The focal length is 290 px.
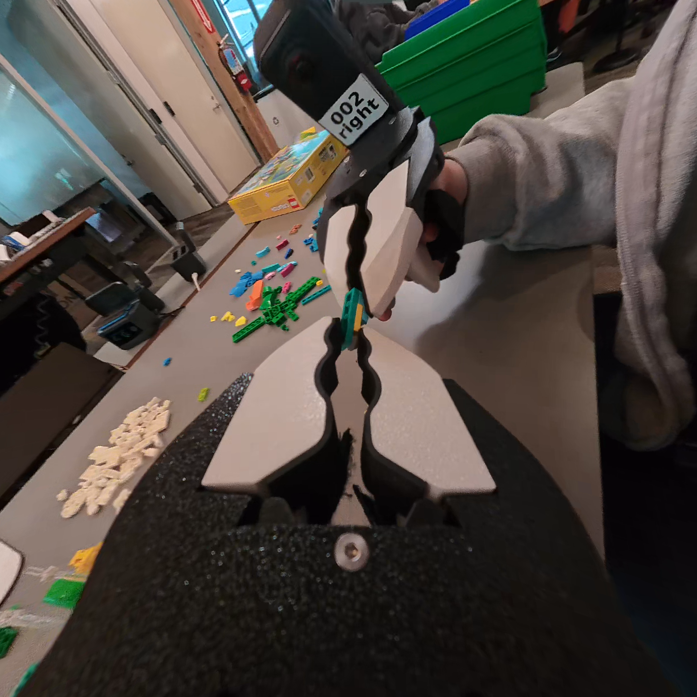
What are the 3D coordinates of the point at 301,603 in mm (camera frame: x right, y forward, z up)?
(-7, 44, -38)

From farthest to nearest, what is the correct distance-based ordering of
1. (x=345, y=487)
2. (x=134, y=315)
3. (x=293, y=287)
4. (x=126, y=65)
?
(x=126, y=65), (x=134, y=315), (x=293, y=287), (x=345, y=487)

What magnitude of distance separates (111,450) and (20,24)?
536.1 cm

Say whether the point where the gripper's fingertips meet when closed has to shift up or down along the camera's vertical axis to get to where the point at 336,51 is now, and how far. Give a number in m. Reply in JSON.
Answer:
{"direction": "up", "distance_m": 0.154}

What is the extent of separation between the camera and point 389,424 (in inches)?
3.07

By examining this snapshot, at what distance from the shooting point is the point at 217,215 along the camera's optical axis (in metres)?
3.907

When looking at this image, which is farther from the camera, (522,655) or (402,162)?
(402,162)

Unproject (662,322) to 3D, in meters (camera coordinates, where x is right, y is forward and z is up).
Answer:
(0.190, 0.177, 0.015)

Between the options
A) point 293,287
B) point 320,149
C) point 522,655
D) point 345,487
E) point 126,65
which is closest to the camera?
point 522,655

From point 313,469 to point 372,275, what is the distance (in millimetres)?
101

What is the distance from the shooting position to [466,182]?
218 mm

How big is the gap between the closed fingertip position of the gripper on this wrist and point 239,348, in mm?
272

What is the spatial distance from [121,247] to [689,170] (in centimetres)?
548.3

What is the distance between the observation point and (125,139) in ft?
12.478

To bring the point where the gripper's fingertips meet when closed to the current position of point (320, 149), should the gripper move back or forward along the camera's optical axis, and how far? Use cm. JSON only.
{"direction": "forward", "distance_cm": 48.4}

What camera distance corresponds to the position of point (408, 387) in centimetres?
9.0

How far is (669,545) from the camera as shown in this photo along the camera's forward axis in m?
0.203

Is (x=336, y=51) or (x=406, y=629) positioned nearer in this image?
(x=406, y=629)

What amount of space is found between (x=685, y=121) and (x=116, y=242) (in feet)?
17.646

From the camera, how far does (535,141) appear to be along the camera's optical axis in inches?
8.63

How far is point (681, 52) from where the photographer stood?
15.8cm

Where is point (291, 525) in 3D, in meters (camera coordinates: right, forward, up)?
(-0.011, 0.056, -0.034)

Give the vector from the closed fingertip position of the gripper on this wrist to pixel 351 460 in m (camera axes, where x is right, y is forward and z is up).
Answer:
(0.002, 0.074, -0.093)

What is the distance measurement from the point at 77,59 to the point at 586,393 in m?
5.335

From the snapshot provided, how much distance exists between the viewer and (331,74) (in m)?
0.170

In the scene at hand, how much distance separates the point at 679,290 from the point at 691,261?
0.74 inches
